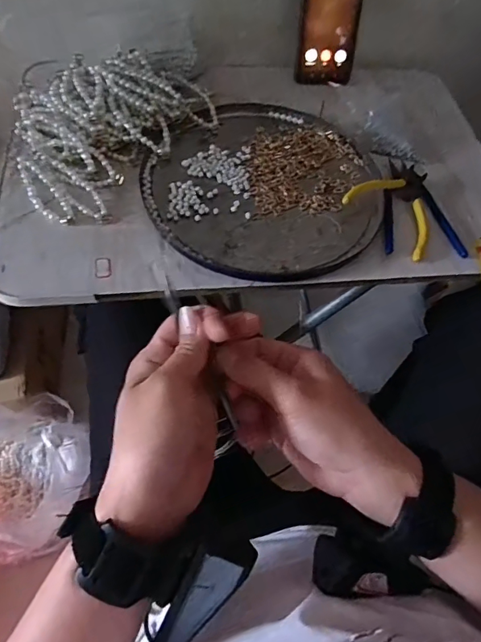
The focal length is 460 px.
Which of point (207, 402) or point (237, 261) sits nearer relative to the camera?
point (207, 402)

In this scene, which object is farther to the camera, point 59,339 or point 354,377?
point 354,377

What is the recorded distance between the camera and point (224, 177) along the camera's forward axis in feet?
1.69

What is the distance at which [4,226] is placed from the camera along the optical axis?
17.96 inches

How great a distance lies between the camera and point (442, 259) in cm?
48.1

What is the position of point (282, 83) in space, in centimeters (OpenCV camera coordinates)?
(5.7, -32.1, 61.6)

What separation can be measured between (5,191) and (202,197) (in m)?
0.20

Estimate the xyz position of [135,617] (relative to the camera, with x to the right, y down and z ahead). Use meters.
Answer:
(-0.056, 0.159, 0.248)

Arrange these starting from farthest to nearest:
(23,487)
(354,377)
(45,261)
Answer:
(354,377) > (23,487) > (45,261)

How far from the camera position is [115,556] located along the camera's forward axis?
0.23 m

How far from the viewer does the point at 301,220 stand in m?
0.49

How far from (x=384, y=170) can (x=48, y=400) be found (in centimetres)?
61.7

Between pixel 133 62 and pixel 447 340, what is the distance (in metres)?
0.52

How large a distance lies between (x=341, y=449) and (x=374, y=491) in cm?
3.1

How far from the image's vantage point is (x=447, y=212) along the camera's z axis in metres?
0.52

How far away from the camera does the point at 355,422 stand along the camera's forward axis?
261mm

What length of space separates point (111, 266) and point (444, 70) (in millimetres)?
664

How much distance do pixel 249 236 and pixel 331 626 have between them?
1.125ft

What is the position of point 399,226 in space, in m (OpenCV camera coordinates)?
(0.173, -0.103, 0.494)

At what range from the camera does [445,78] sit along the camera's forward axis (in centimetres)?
75.5

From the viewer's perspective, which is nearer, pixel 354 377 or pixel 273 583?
pixel 273 583

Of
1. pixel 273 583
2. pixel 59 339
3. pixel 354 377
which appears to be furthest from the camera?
pixel 354 377

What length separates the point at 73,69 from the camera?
525mm
